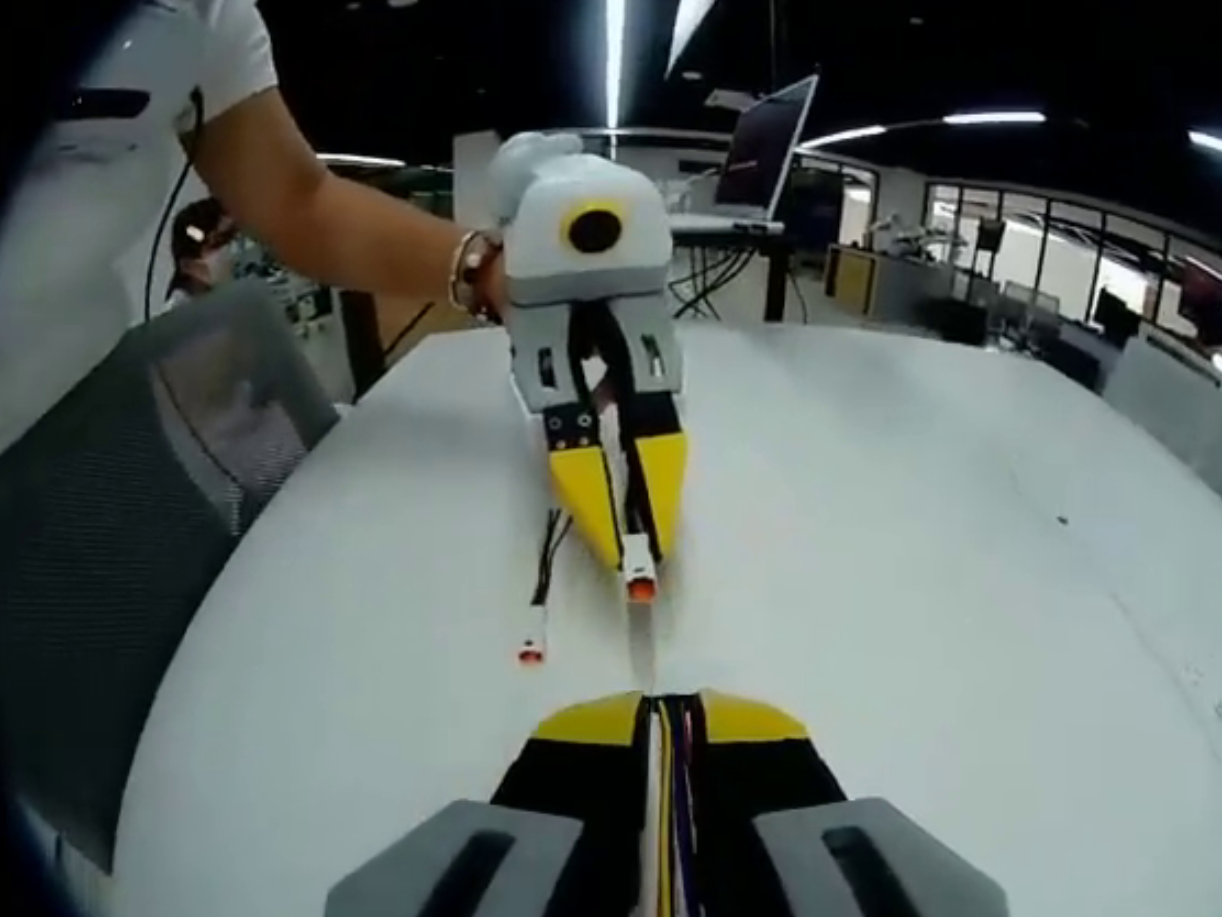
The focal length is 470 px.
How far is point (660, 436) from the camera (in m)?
0.185
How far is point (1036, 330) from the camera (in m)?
3.468
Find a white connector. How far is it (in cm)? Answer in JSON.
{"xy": [636, 566], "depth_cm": 16.7}
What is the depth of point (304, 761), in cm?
11.6
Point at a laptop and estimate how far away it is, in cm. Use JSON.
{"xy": [754, 174], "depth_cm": 58.4}
